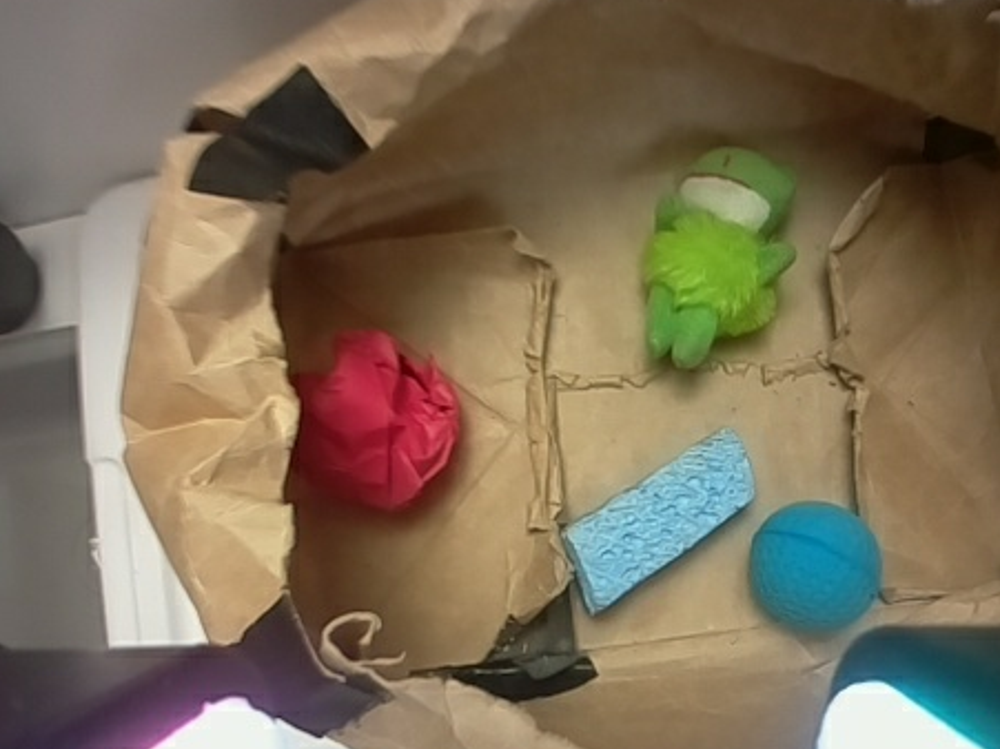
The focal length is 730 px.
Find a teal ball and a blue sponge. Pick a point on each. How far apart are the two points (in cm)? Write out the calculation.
Teal ball: pixel (814, 566), depth ≈ 22.0 cm
Blue sponge: pixel (661, 521), depth ≈ 23.5 cm
Offset across the image ≈ 4.6 cm
Depth offset = 23.5 − 22.0 = 1.5 cm
Distance = √(offset across the image² + depth offset²) = √(4.6² + 1.5²) = 4.8 cm
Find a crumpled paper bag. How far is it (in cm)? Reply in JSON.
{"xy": [233, 337], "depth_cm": 16.2}
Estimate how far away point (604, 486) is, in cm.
25.7
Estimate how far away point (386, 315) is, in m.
0.261
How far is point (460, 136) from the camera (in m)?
0.249
